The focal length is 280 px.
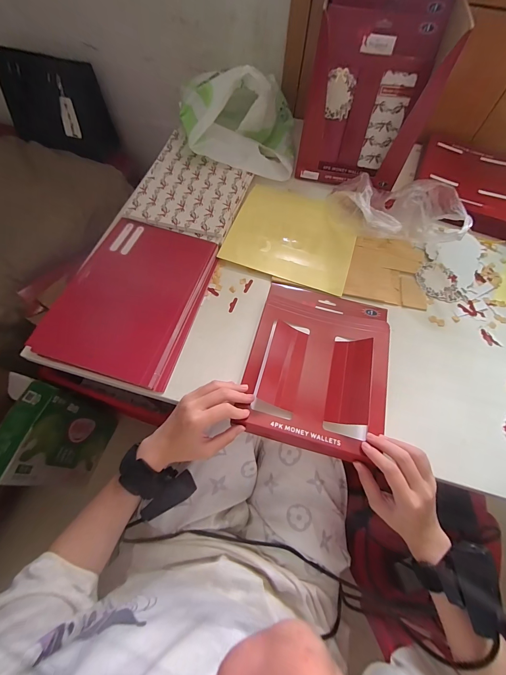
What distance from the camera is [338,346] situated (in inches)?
16.82

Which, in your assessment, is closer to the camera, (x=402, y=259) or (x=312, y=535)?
(x=312, y=535)

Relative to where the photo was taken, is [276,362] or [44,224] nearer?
[276,362]

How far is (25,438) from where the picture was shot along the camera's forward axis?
539 millimetres

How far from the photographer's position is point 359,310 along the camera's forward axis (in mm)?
463

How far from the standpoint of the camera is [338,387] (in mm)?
396

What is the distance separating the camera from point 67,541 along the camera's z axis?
0.341m

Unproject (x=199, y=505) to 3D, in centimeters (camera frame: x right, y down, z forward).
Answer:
(-7.7, 24.4, 41.3)

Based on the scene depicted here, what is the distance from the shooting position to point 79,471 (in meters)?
0.739

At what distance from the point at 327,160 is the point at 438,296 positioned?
35.7cm

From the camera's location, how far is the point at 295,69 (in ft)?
2.067

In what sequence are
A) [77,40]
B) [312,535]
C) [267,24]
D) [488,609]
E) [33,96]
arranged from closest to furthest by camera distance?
[488,609] < [312,535] < [267,24] < [77,40] < [33,96]

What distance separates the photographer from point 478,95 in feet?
2.014

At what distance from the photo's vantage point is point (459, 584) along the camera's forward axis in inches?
11.22

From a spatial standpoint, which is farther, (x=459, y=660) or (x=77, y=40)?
(x=77, y=40)

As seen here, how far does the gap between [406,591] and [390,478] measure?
36.7cm

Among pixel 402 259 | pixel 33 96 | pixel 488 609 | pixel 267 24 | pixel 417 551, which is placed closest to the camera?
pixel 488 609

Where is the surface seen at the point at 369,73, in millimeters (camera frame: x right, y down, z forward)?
(210, -475, 513)

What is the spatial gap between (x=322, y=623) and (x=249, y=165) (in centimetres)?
74.5

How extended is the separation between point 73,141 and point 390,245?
0.882 meters

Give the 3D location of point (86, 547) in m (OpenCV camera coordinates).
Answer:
(-0.202, 0.255, 0.346)

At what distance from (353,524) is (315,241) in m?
0.538

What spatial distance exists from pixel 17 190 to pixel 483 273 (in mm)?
963
